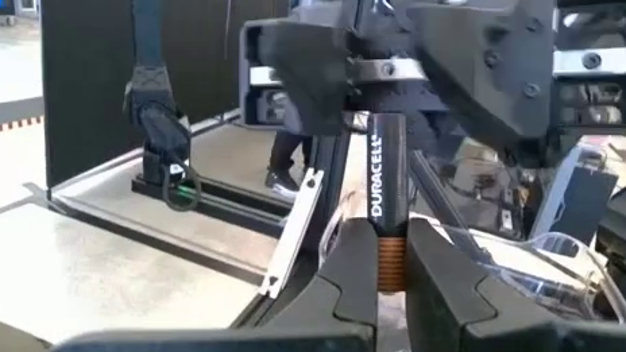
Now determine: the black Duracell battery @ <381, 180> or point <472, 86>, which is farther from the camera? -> Point <472, 86>.
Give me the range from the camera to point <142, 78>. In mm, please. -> Roughly 581 millimeters.
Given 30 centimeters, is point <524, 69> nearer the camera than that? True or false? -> True.
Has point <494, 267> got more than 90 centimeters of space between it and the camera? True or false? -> False.
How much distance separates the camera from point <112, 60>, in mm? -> Roughly 2390 millimeters.
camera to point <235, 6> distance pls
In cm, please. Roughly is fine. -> Roughly 338 centimeters.
